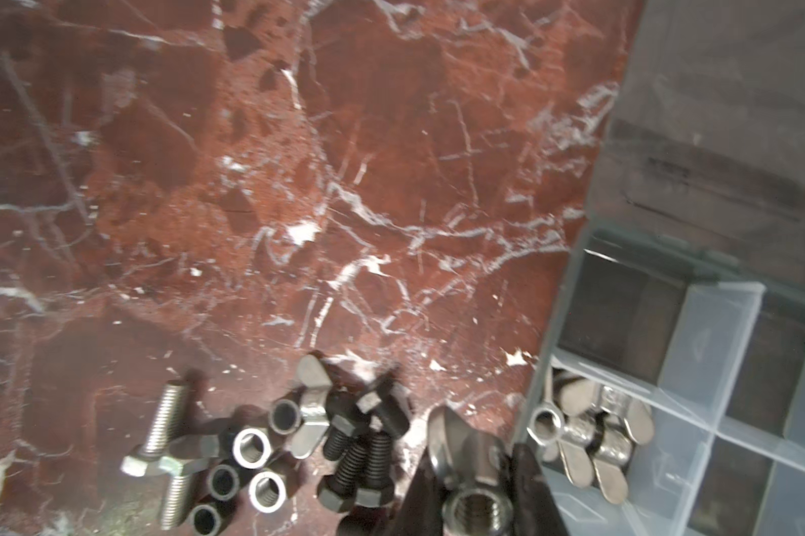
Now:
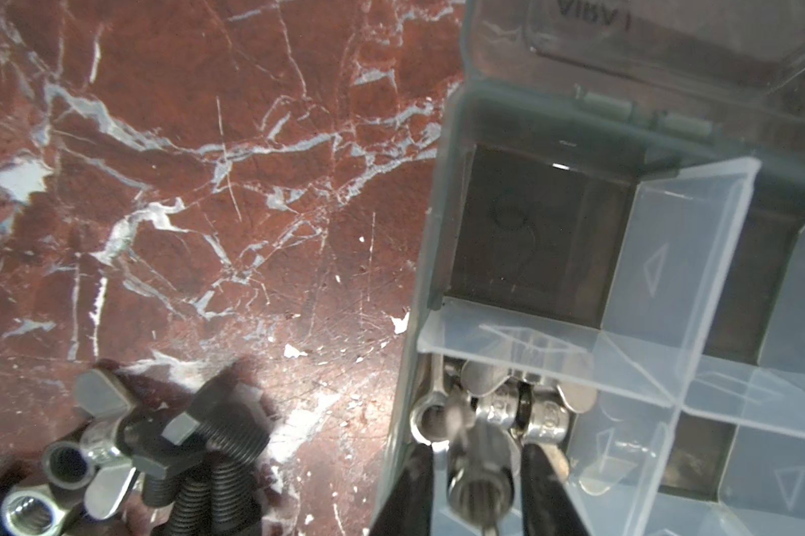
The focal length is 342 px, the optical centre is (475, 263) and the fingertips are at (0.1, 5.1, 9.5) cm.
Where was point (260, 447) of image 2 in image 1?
[404, 431]
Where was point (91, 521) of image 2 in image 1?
[288, 461]
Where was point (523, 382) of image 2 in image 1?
[600, 413]
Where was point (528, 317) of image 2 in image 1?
[604, 368]
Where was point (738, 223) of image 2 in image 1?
[752, 321]
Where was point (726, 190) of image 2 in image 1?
[745, 299]
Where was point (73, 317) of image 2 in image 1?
[305, 319]
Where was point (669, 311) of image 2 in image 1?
[705, 377]
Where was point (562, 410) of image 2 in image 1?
[626, 440]
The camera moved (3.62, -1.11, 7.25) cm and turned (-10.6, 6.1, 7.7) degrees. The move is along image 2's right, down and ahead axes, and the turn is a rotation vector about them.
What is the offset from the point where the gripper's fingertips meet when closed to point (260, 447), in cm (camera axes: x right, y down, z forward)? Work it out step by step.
Match in image 1: (404, 431)
Lens distortion: small
With the camera's turn undone = (404, 431) rotated by (10.6, -6.1, -7.7) degrees = (390, 371)
Disparity in x = 390 - 260 = 130 px
Pixels from centre = 390 - 475 = -85 px
Depth = (focal length × move right - pixels from centre × move ahead) / disparity = (342 × 3.62 - (-85) × 7.25) / 130 = (1238.04 - (-616.25)) / 130 = 1854.29 / 130 = 14.3 cm
Right of the camera ≈ -9.0 cm
Down from the camera ≈ 7.2 cm
From the fingertips = (right, down, depth) - fingertips = (-9.0, 7.2, 14.3) - (0.1, 5.1, 9.5) = (-9.1, 2.1, 4.8) cm
Between the fingers? no
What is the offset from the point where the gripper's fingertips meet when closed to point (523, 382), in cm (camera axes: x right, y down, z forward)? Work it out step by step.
Match in image 1: (600, 413)
Lens distortion: small
With the camera's turn undone = (600, 413) rotated by (10.6, -6.1, -7.7) degrees = (568, 325)
Disparity in y = 325 - 382 = -57 px
Pixels from centre = 325 - 263 = 62 px
Depth = (focal length × move down - pixels from centre × move ahead) / disparity = (342 × (-1.11) - 62 × 7.25) / (-57) = (-379.62 - 449.5) / (-57) = -829.12 / (-57) = 14.5 cm
Right of the camera ≈ 2.1 cm
Down from the camera ≈ 4.7 cm
From the fingertips = (right, down, depth) - fingertips = (2.1, 4.7, 14.5) - (0.1, 5.1, 9.5) = (2.0, -0.4, 5.0) cm
Between the fingers? no
